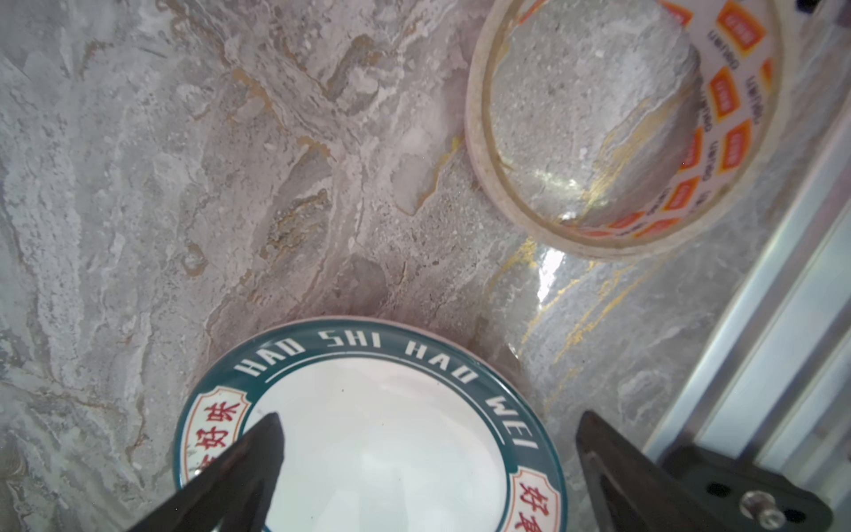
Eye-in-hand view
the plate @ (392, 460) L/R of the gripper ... left
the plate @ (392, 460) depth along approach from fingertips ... 28 mm
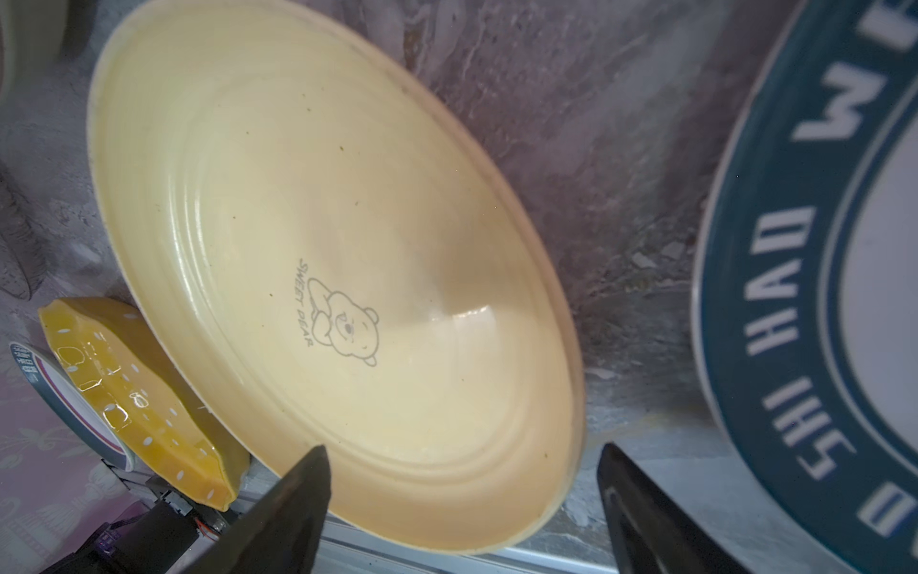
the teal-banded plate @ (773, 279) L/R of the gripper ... right
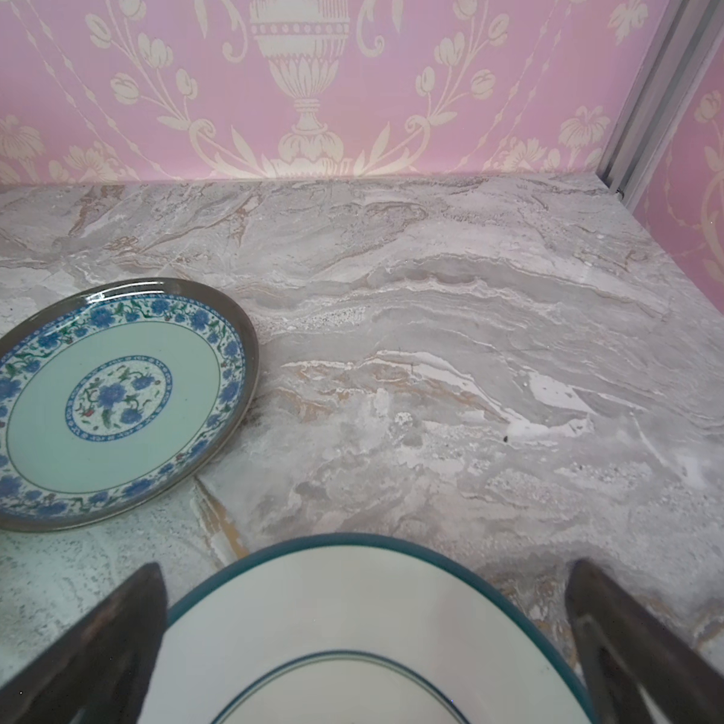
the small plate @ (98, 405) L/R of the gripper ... left
